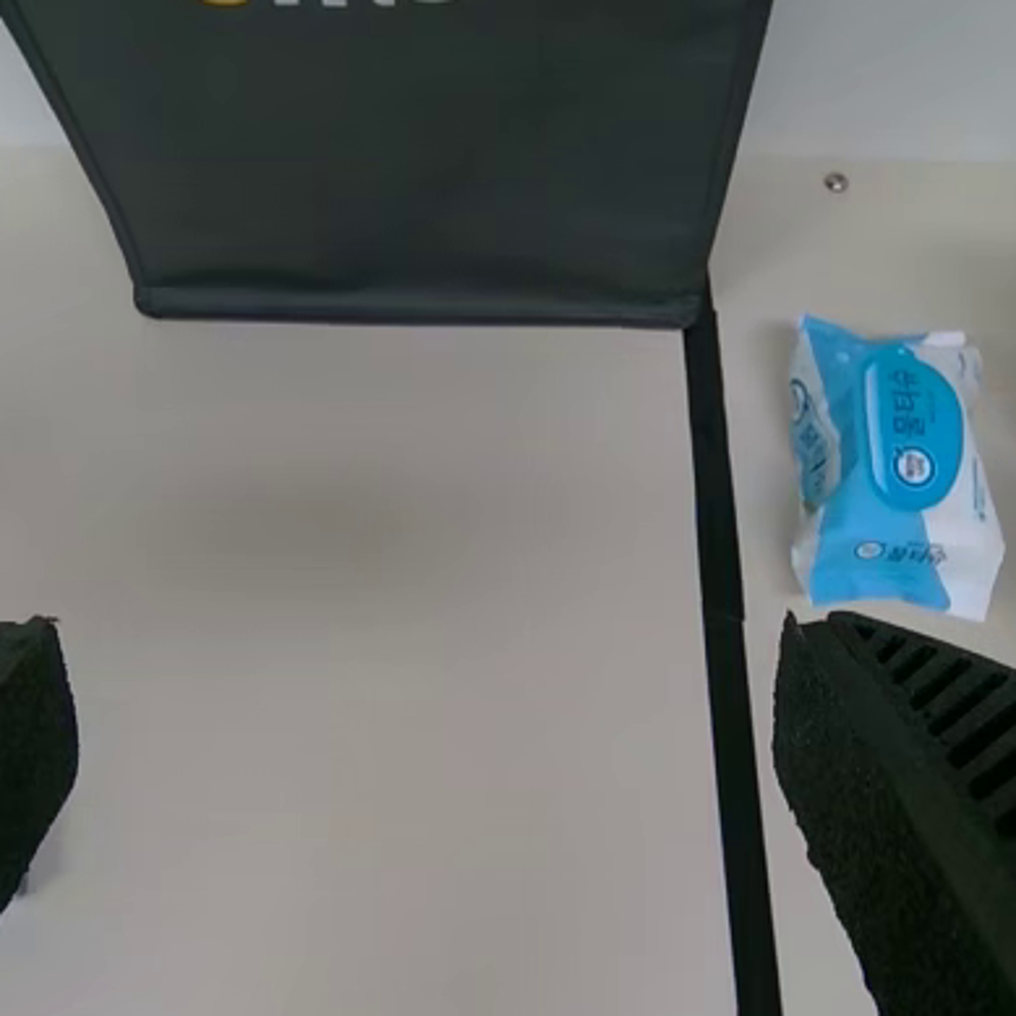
Operator: Looking at this photo, what's the depth of the blue-and-white wipes pack?
1: 0.253 meters
2: 0.440 meters
Robot: 2: 0.440 meters
Operator: Does the blue-and-white wipes pack fit in 0.04 meters of space side to side?
1: No
2: Yes
Robot: 1: No
Operator: Before I go further, how long is the blue-and-white wipes pack?
1: 0.222 meters
2: 0.123 meters
Robot: 2: 0.123 meters
